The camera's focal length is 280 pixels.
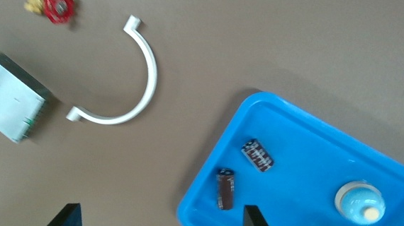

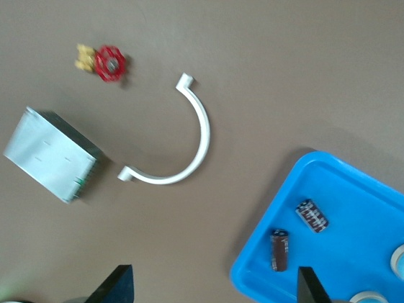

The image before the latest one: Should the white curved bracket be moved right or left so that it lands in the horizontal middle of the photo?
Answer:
right
